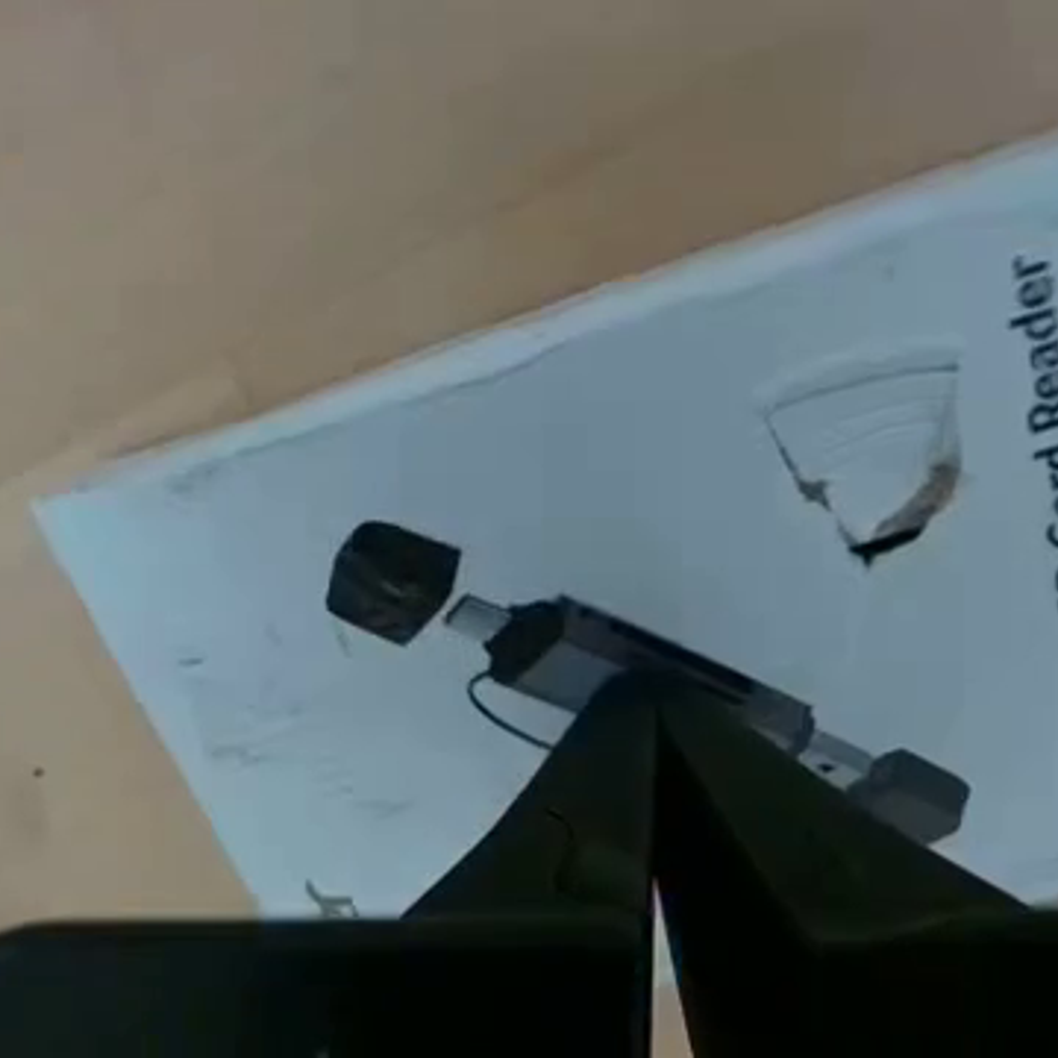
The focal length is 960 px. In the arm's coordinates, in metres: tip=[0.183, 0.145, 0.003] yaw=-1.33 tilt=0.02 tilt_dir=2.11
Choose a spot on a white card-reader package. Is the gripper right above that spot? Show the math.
White card-reader package: pixel (689, 504)
Where the gripper would land: (630, 653)
Error right in the picture ≈ 0.005 m
Error up in the picture ≈ 0.025 m
Picture right, in the arm's axes = (cos(yaw), sin(yaw)) = (cos(-1.33), sin(-1.33)) = (0.238, -0.971)
Picture up, in the arm's axes = (-sin(yaw), cos(yaw)) = (0.971, 0.238)
Move = error right · picture right + error up · picture up = 0.005 · (0.238, -0.971) + 0.025 · (0.971, 0.238) = (0.025, 0.001) m
Goal = tip + move = (0.183, 0.145) + (0.025, 0.001) = (0.208, 0.146) m
Distance to move = √(0.025² + 0.001²) = 0.025 m
Lined up (within 0.02 m)? 0.025 ≥ 0.02, so no
